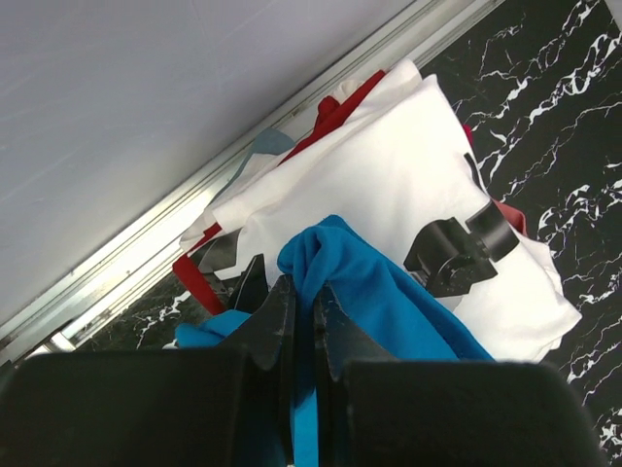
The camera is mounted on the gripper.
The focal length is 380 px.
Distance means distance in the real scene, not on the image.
Going straight from point (151, 222) to point (121, 287) covers 70 millimetres.
The depth at point (121, 287) is 373 millimetres.
The actual distance between point (348, 269) and point (237, 319) is close to 55 millimetres.
As the crow flies, point (23, 80) to point (604, 178) is 529 millimetres.
In camera coordinates, point (604, 178) has a depth of 429 millimetres.
